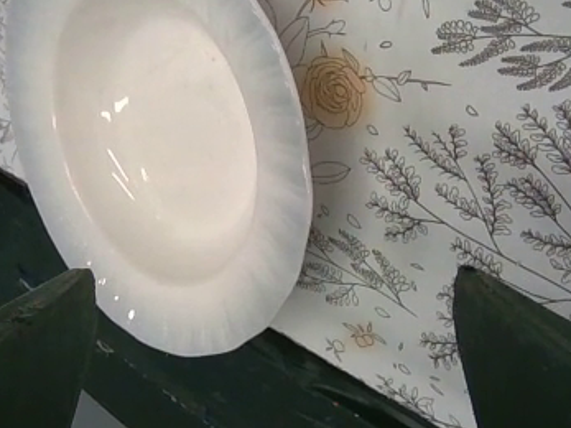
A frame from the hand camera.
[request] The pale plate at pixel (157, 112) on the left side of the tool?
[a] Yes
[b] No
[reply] a
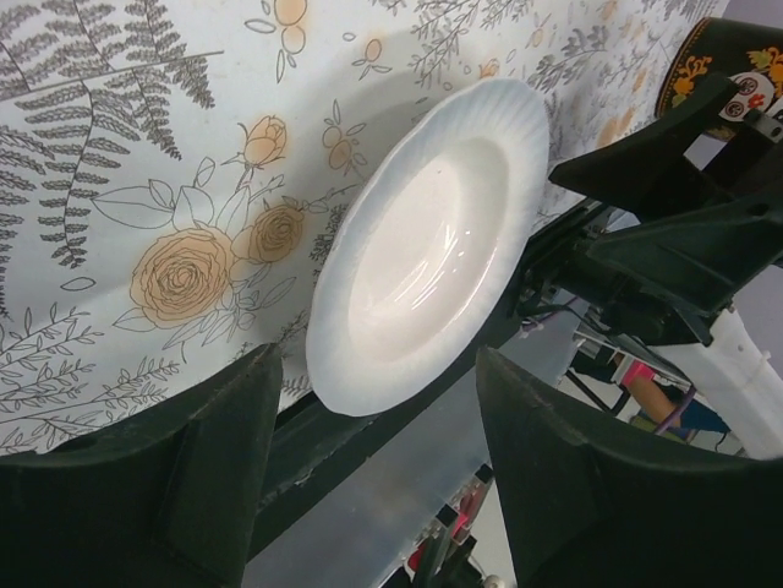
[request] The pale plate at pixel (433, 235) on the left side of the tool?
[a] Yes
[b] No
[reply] b
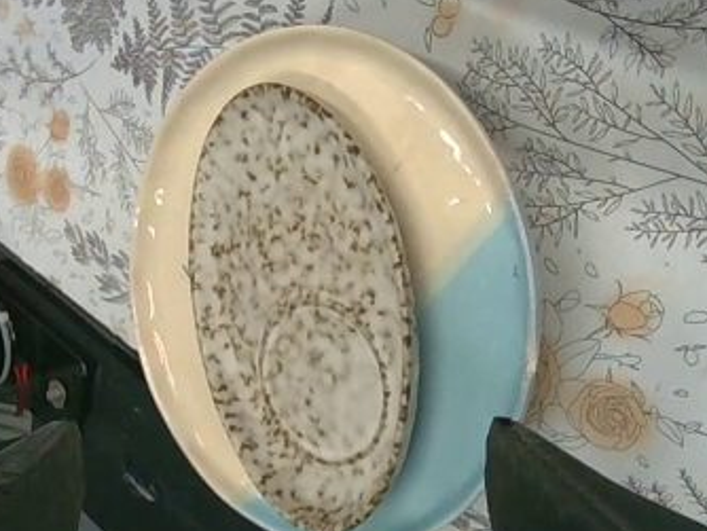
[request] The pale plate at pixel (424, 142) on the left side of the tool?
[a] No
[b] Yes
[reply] a
